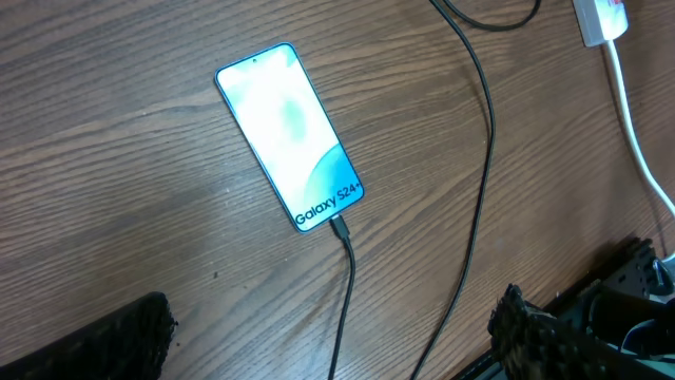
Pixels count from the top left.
**Ignore everything else; how wide is the phone (cm)? Roughly is fine. Tell me briefly.**
7cm wide.

**What's the range from the camera to the phone (cm)? Roughly is fine. Tell me briefly.**
The camera is 29cm from the phone.

**What is the length of the phone at its widest or tallest, whichever is longer (cm)? Roughly is fine. Tell me briefly.**
Approximately 15cm.

**Estimate the distance from the camera to the white adapter at 603,32. In cm, please. Roughly is fine. Tell me briefly.**
Around 43cm.

